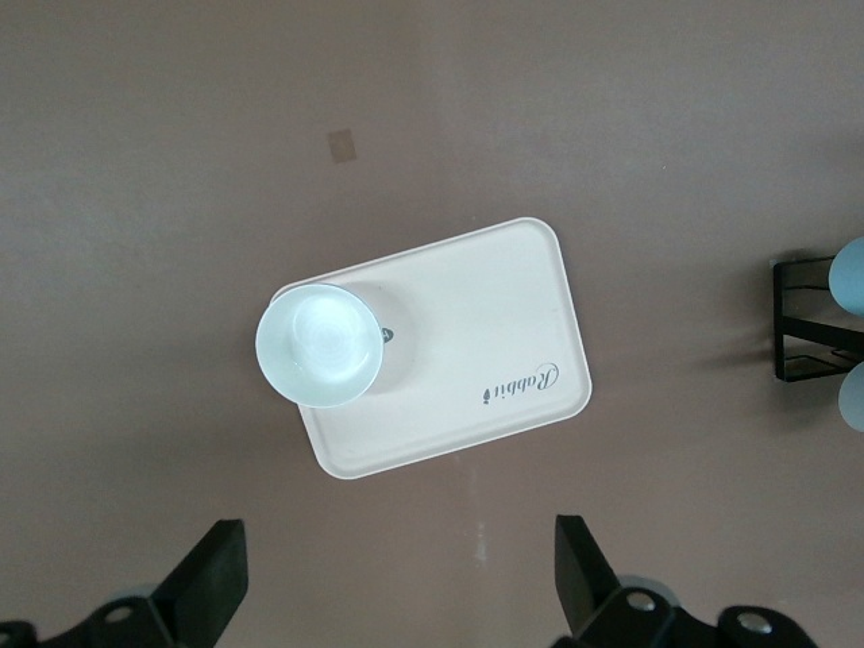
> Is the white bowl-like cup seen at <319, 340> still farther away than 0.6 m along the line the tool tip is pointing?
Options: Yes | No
No
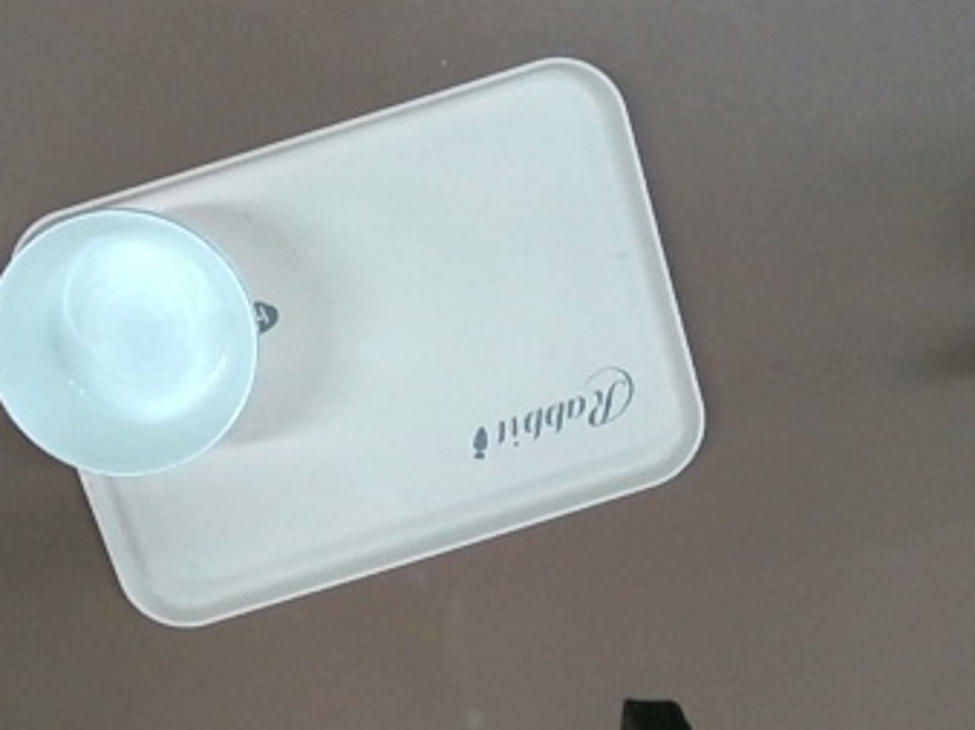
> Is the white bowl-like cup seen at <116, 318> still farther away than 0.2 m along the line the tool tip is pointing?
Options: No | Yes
Yes
